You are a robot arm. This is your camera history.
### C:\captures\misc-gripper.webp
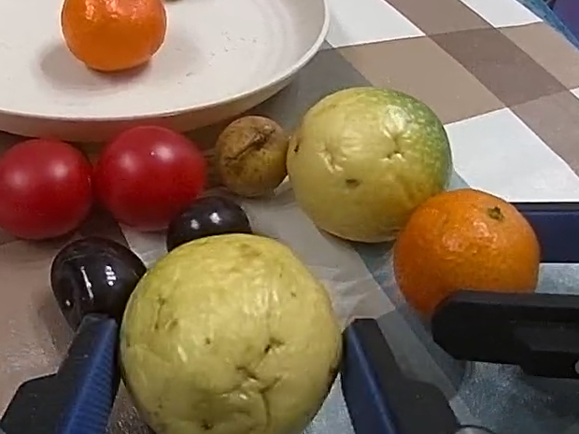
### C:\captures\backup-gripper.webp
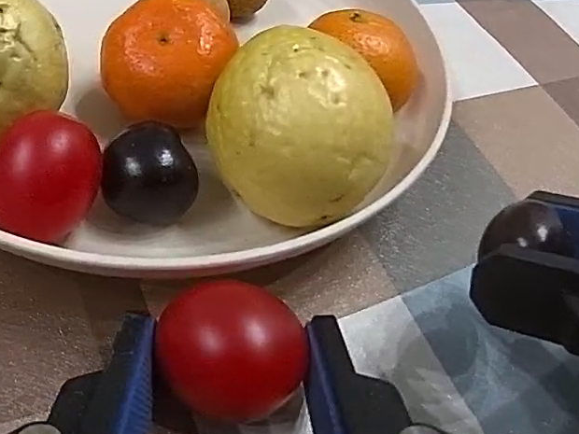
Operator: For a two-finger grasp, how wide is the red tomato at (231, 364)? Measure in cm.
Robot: 3.0 cm
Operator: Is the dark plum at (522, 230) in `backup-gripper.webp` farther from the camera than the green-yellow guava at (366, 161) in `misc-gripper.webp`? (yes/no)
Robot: No
